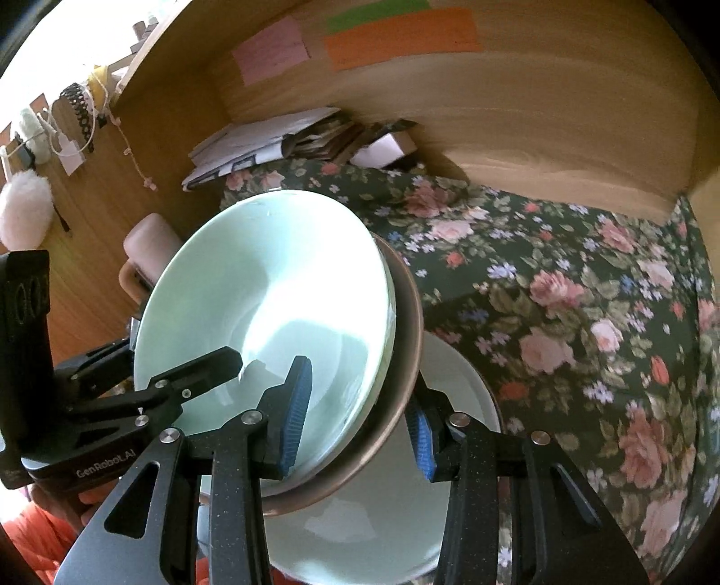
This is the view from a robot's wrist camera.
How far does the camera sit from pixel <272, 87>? 342 millimeters
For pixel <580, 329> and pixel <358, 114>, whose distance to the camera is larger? pixel <358, 114>
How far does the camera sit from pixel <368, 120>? 341 millimeters
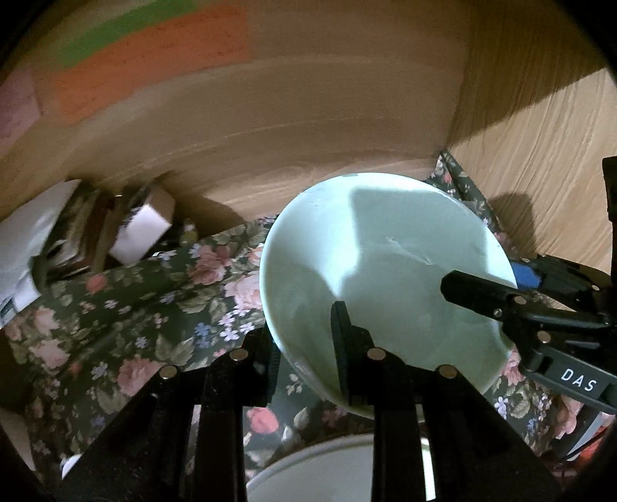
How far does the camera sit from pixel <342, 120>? 248 millimeters
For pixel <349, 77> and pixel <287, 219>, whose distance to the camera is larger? pixel <349, 77>
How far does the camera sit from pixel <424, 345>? 123 millimeters
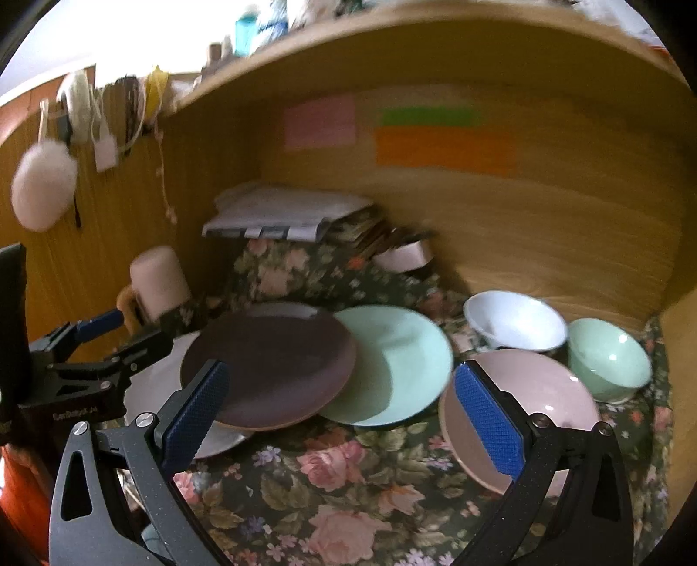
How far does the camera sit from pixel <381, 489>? 170 millimeters
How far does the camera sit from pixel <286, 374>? 272 millimeters
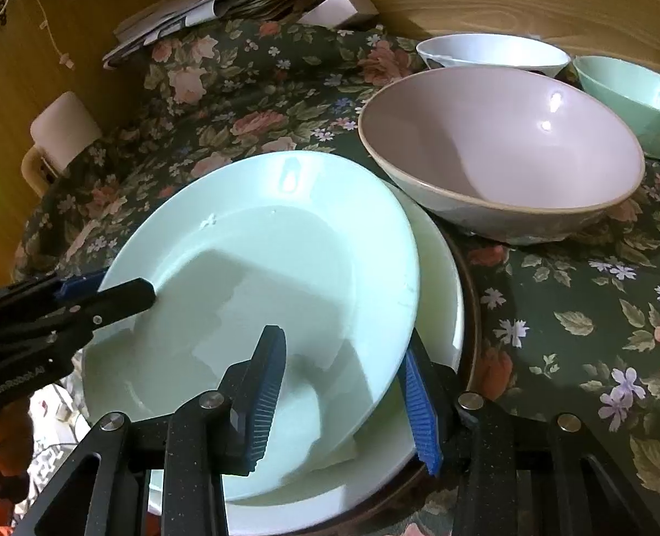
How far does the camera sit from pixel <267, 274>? 158 millimeters
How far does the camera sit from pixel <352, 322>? 123 millimeters
